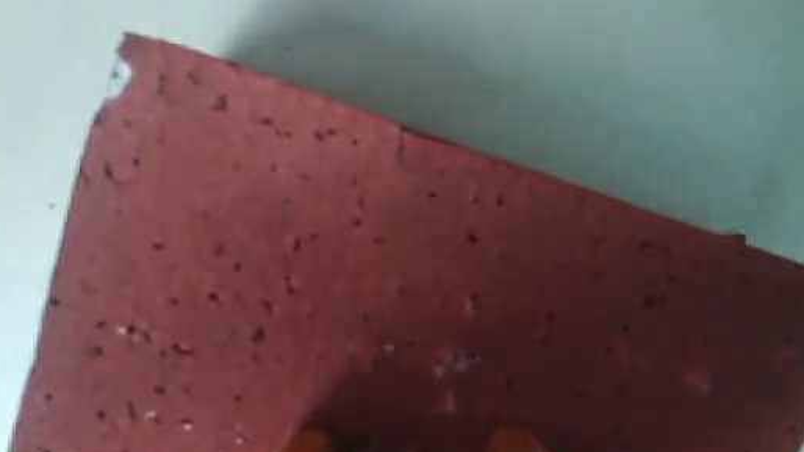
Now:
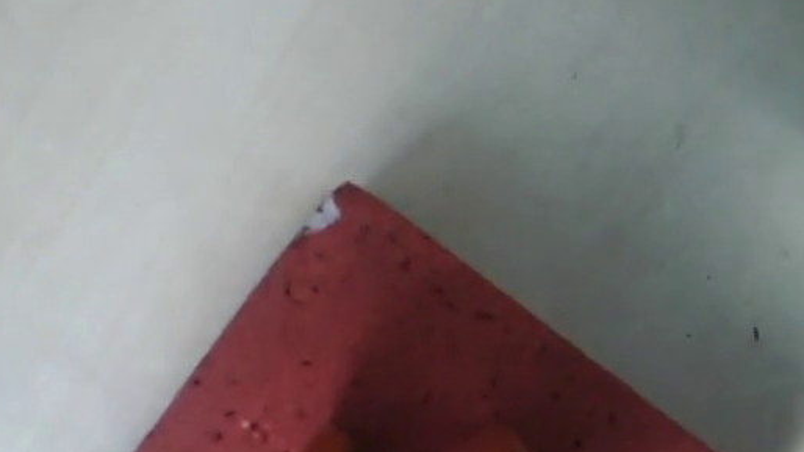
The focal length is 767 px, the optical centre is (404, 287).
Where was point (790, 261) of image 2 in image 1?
out of view
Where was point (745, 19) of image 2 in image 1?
out of view
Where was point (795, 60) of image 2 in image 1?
out of view
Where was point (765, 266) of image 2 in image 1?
out of view
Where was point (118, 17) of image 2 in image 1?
out of view
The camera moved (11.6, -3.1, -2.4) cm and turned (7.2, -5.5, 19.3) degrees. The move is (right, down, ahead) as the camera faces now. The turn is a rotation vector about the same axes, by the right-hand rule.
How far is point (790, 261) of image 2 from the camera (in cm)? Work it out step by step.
In image 1: out of view, so can't triangulate
Depth by eye ≈ 17.5 cm
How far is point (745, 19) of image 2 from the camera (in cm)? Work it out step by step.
In image 1: out of view, so can't triangulate
Depth by eye ≈ 16.9 cm
